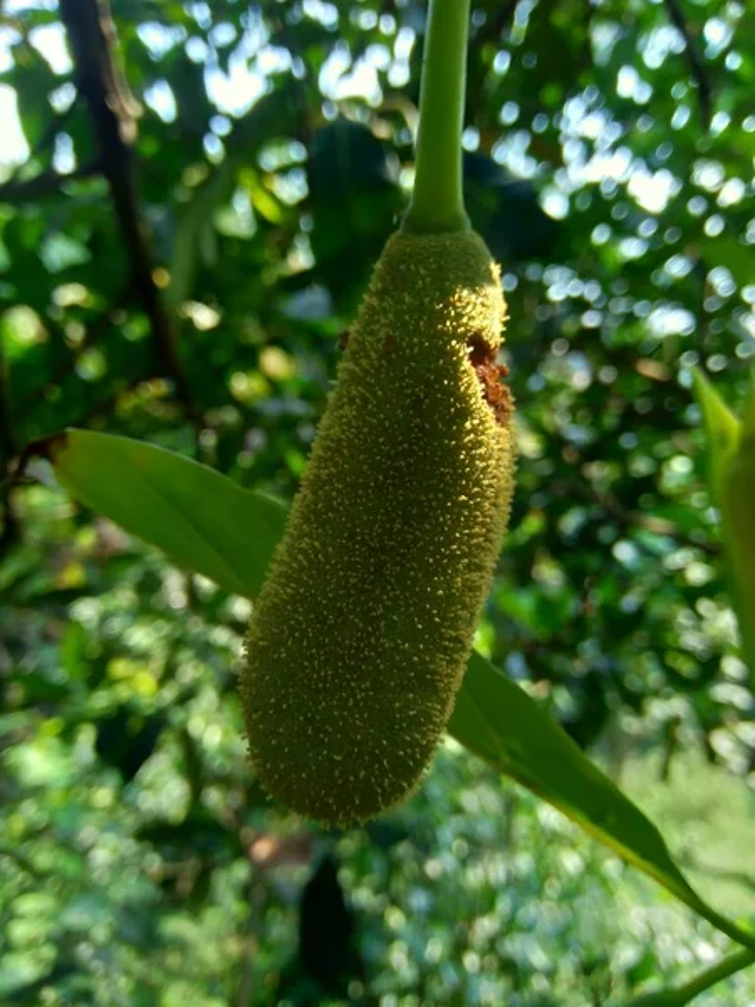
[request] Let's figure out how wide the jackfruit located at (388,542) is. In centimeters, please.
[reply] The jackfruit located at (388,542): about 3.4 centimeters.
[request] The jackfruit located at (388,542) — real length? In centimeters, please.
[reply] 9.9 centimeters end to end.
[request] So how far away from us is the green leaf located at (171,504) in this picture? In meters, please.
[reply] About 0.293 meters from the camera.
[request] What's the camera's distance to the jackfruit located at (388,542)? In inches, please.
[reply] Around 9.5 inches.
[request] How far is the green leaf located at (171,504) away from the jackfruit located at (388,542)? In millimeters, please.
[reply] Best guess: 66 millimeters.
